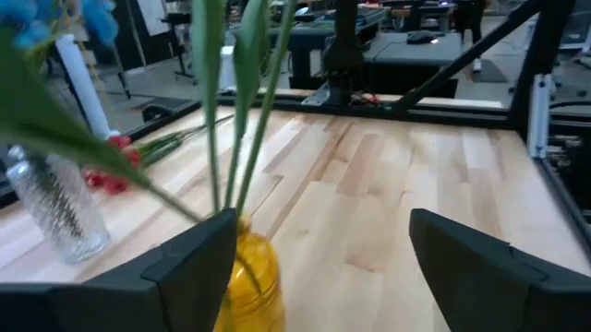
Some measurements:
How far is the yellow vase beyond where the jaws currently end, along the gripper axis?
(1) 3.3 cm
(2) 4.8 cm

(2) 4.8 cm

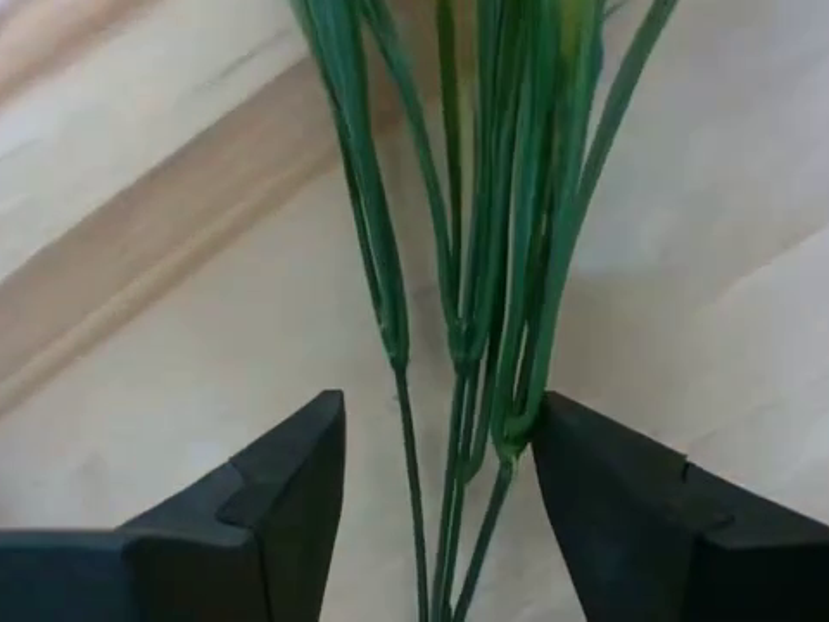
How far is the stem located at (398, 372) beyond where the jaws currently end, along the gripper axis?

1.5 cm

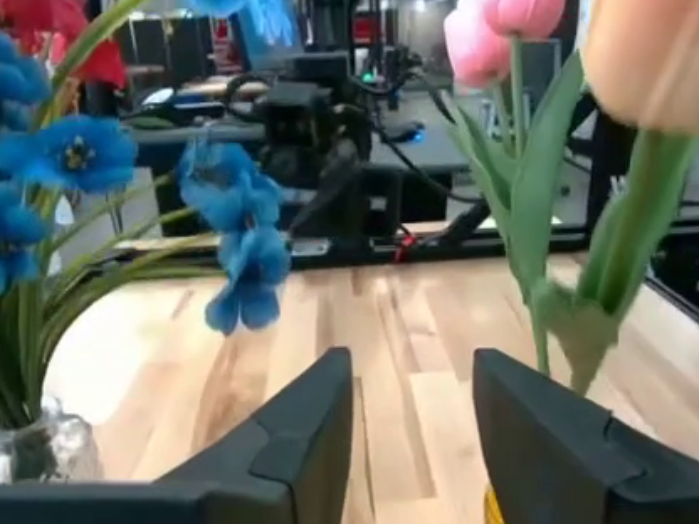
How far is the blue flower located at (9, 229) beyond where the jaws currently end, along the gripper axis?
(1) 4.6 cm
(2) 6.5 cm

(2) 6.5 cm

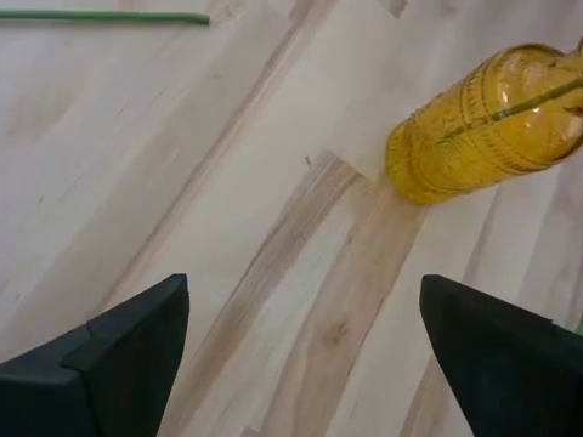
How far is the yellow vase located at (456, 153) beyond where the jaws currently end, along the gripper axis?
(1) 11.3 cm
(2) 5.6 cm
(3) 2.7 cm

(1) 11.3 cm

